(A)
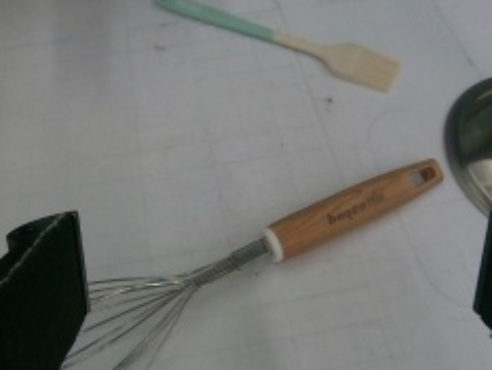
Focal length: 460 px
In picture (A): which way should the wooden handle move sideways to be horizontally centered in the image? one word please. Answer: left
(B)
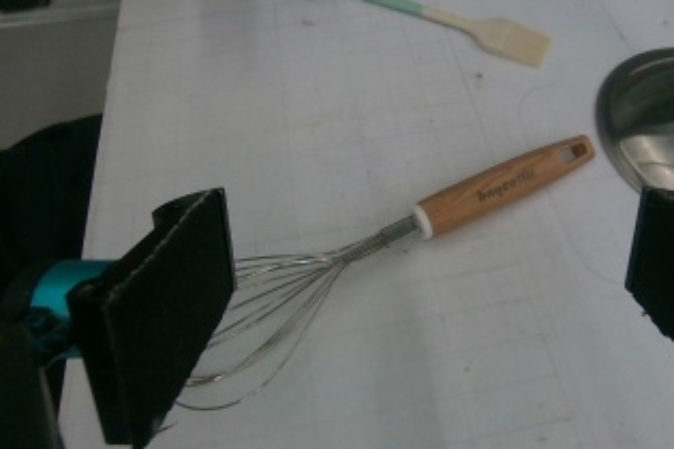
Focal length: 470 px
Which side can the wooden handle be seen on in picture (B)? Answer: right
